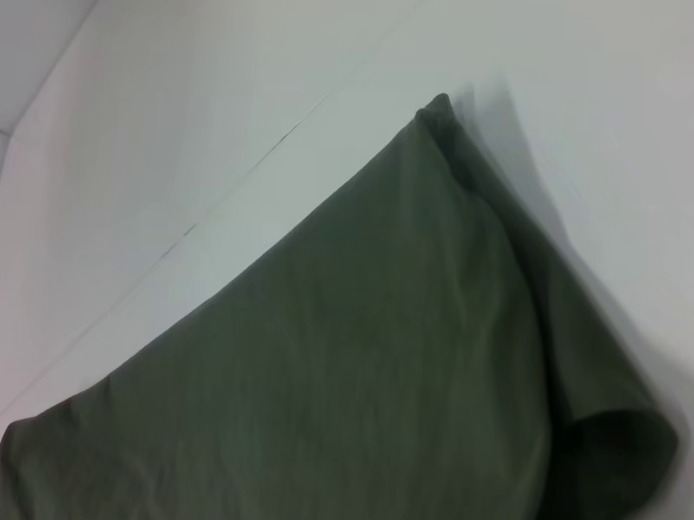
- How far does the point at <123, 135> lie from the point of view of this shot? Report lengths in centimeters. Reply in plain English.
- In camera coordinates, the point at <123, 135> has a depth of 72.6 centimeters.
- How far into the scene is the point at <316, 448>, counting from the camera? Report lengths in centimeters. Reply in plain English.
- Measured from the camera, the point at <316, 448> is 32.4 centimeters away.
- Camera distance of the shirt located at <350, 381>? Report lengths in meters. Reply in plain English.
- The estimated depth of the shirt located at <350, 381> from the camera is 0.322 meters.
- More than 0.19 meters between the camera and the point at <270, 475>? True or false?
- true
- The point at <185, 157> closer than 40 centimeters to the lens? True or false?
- false
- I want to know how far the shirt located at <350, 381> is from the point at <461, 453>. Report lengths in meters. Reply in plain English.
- Measured in 3D, the distance from the shirt located at <350, 381> to the point at <461, 453> is 0.079 meters.
